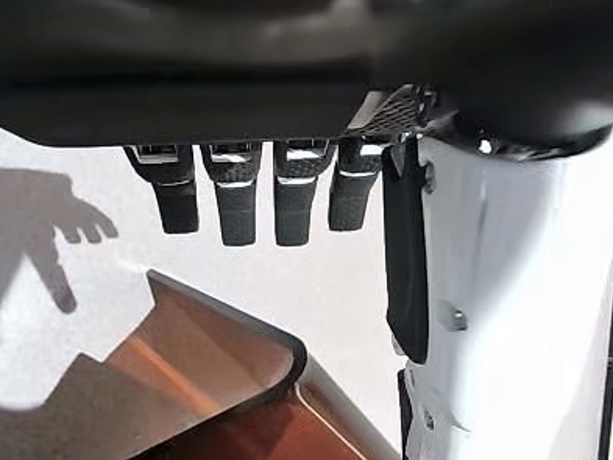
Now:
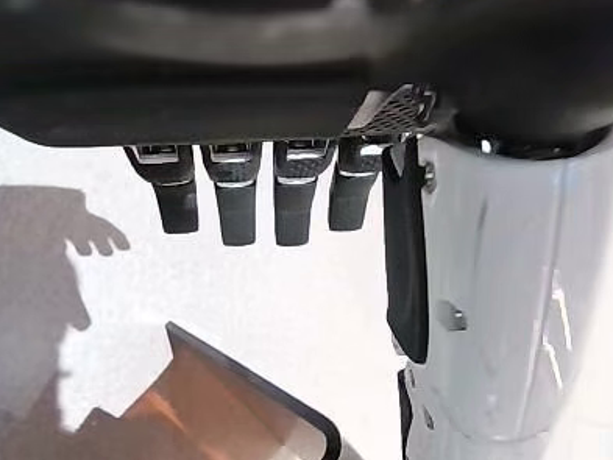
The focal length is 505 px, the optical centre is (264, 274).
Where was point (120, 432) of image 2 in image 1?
[105, 376]
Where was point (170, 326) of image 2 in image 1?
[151, 273]
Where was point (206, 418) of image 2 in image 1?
[189, 362]
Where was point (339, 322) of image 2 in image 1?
[319, 271]
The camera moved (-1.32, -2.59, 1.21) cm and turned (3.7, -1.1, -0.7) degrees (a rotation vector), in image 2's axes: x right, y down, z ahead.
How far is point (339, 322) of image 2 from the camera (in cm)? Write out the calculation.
Same point in image 1: (319, 271)
Lens distortion: small
Corrected for the turn = (319, 271) rotated by (-3.7, 1.1, 0.7) degrees = (329, 304)
Shift in y = 304 - 322 = -18 px
Pixels from centre = 304 - 274 = 30 px
Depth = (focal length * move down - pixels from centre * move ahead) / shift = (505 * (-2.59) - 30 * 1.21) / (-18) = (-1307.95 - 36.3) / (-18) = -1344.25 / (-18) = 74.7 cm
